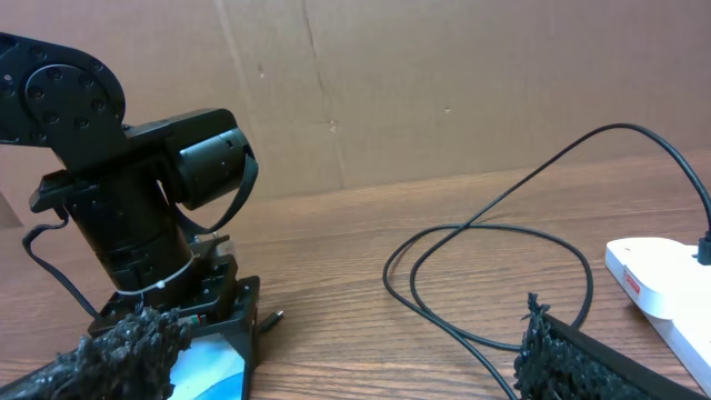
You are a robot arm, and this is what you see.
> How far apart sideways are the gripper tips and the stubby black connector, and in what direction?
Right: 263 millimetres.
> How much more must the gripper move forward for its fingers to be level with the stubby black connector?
~160 millimetres.
